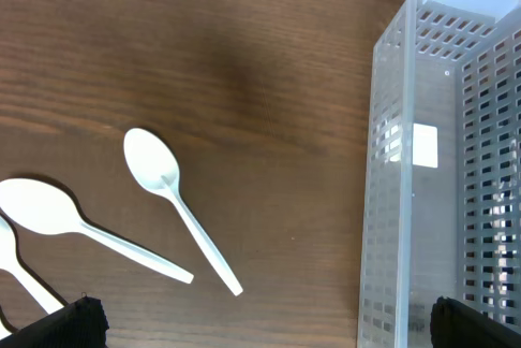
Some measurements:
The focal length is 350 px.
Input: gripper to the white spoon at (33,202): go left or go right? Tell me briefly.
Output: Looks like left.
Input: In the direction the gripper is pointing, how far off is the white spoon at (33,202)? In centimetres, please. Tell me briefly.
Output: 18.1 cm ahead.
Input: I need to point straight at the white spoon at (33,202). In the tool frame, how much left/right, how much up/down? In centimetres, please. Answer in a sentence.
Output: You'd move 19.0 cm left and 5.9 cm down.
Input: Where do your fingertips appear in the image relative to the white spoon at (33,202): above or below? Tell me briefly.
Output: The fingertips appear below the white spoon at (33,202) in the image.
